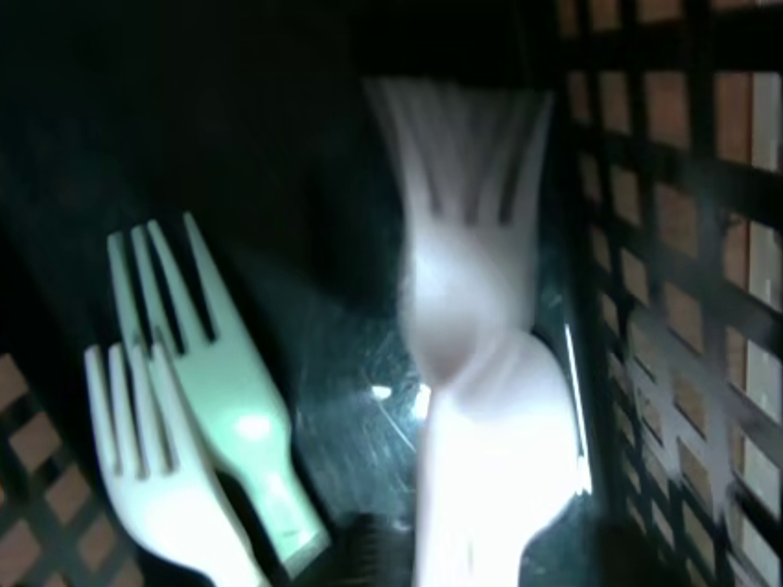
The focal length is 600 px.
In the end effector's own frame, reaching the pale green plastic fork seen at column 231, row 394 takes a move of 2 inches to the left, 0 inches up and 1 inch forward.
